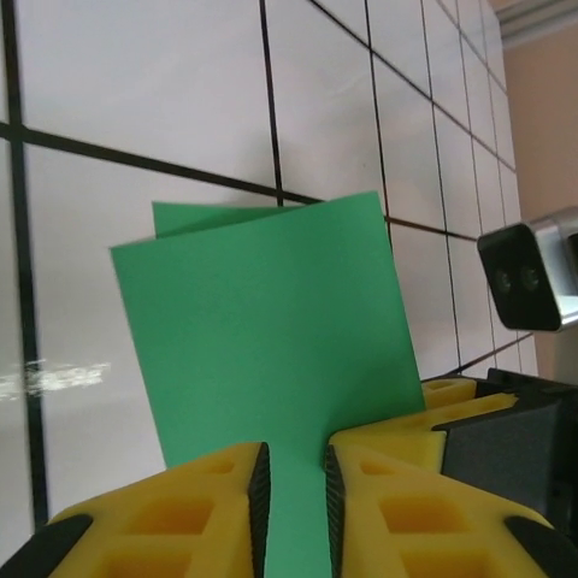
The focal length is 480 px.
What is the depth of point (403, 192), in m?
0.293
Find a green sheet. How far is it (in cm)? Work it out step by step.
Location: (267, 322)
Edge pixels: (152, 410), (412, 352)
Apparent size = sqrt((412 - 152)^2 + (410 - 352)^2) = 266 px
Actual size ≈ 8.7 cm
Depth = focal length * actual size / apparent size = 480 * 8.7 / 266 = 15.7 cm
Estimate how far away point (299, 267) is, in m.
0.156
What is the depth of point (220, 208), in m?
0.162
